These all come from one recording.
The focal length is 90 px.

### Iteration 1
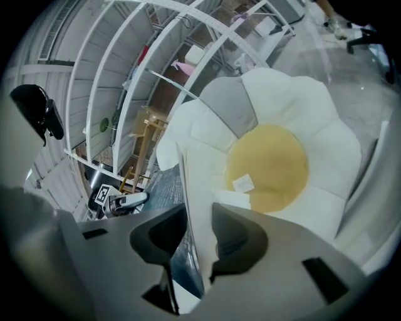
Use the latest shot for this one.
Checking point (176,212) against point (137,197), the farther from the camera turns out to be point (137,197).
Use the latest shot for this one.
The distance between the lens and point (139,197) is 200 millimetres.

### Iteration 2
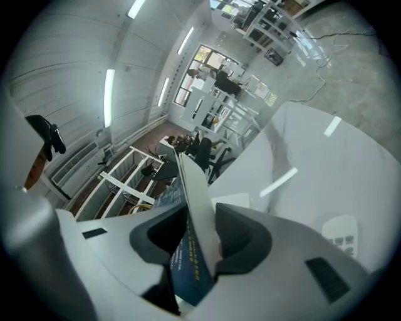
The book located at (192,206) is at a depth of 92 millimetres.
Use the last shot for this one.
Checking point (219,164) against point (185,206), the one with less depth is point (185,206).
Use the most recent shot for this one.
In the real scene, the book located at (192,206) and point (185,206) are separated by 9 millimetres, point to point.
